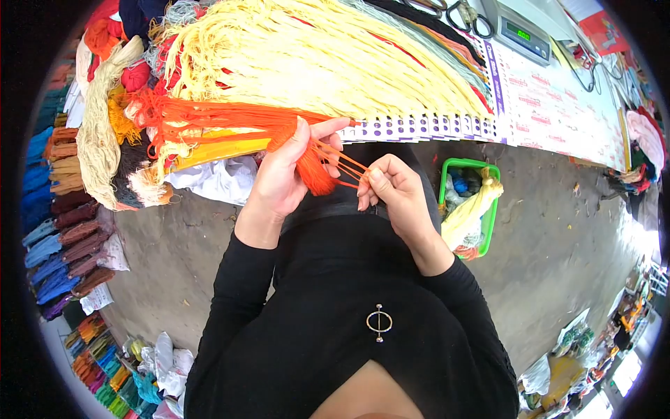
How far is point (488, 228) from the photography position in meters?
0.906

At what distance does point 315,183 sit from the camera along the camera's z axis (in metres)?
0.256

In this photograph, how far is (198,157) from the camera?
14.08 inches

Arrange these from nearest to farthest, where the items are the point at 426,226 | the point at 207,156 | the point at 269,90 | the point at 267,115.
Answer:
the point at 426,226
the point at 269,90
the point at 267,115
the point at 207,156

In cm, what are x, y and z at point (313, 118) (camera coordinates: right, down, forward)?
(-5.8, -15.8, 30.8)

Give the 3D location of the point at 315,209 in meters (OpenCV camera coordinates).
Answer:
(-0.072, -0.019, 0.438)

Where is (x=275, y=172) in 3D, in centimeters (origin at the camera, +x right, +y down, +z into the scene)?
(-7.8, -4.9, 21.1)

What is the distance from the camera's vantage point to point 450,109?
0.996 ft

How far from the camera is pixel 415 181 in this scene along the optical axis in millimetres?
250

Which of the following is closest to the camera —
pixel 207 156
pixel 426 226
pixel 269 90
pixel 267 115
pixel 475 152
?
pixel 426 226

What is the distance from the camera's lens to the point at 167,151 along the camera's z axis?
13.14 inches

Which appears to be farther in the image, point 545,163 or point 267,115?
point 545,163

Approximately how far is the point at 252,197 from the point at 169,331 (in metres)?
2.582

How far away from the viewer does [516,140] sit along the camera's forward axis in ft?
1.055

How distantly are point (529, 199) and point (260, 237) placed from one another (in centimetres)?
146.7

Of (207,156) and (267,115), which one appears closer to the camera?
(267,115)

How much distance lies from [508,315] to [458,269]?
1.654m

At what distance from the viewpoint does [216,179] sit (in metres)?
0.797

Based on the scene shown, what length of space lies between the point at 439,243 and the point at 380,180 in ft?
0.394

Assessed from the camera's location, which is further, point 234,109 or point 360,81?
point 234,109

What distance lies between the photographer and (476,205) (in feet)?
2.654

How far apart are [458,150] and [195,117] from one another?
3.444 feet

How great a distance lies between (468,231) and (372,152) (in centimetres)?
61.4
